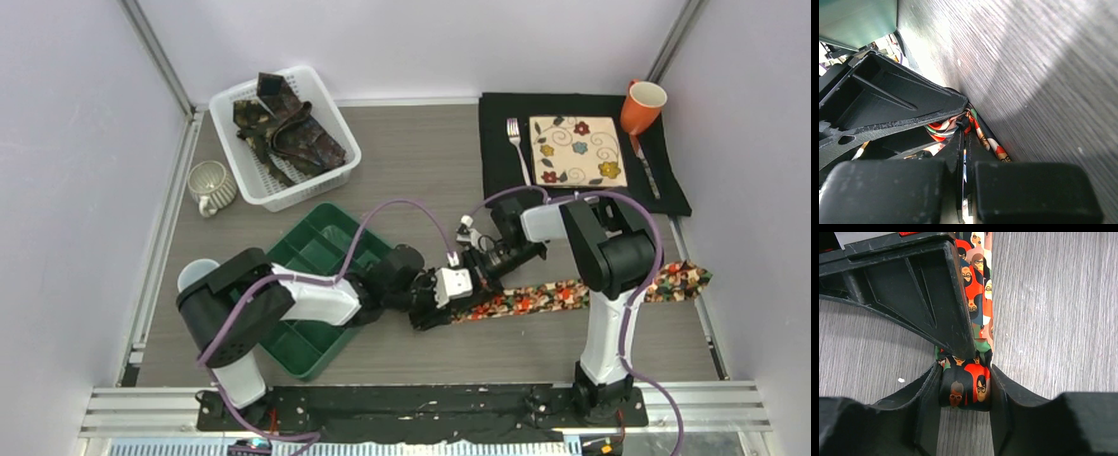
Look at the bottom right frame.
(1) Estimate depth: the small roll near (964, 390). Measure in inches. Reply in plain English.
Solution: About 4.8 in.
